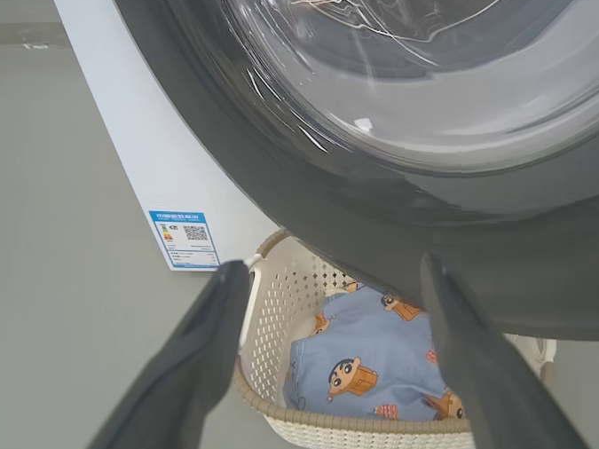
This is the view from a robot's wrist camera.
(1) Let me check the distance from the spot at pixel (27, 196) to the spot at pixel (124, 259). I need it in cm. A rough figure will do. Don't use digits.
Solution: Twenty-four centimetres
(2) What's the camera depth reading for the spot at pixel (145, 177)? I need it in cm. A rough figure will do. Don't use digits.
Solution: Forty-nine centimetres
(3) Would you say the spot at pixel (124, 259) sits under 43 centimetres away from the camera? (yes/no)
Solution: No
(4) What's the spatial distance between the spot at pixel (91, 150) and the spot at pixel (145, 177)? I need it in cm. A rough figure will do. Don't use digits.
Solution: Forty-one centimetres
(5) Quick one: depth of the spot at pixel (91, 150)? I need it in cm. A rough figure will do. Don't use digits.
Solution: Eighty-three centimetres
(6) How far does the spot at pixel (411, 362) lie from the point of view of this shot? I need it in cm. A rough figure will do. Don't use digits.
Solution: Forty-two centimetres
(7) Which of these two is further from the camera: the spot at pixel (27, 196), the spot at pixel (339, 401)?
Solution: The spot at pixel (27, 196)
(8) Measure the straight-line distance from the spot at pixel (217, 215) to the spot at pixel (339, 401). I need it in cm. A rough figure will do. Don't use digits.
Solution: Twenty-four centimetres
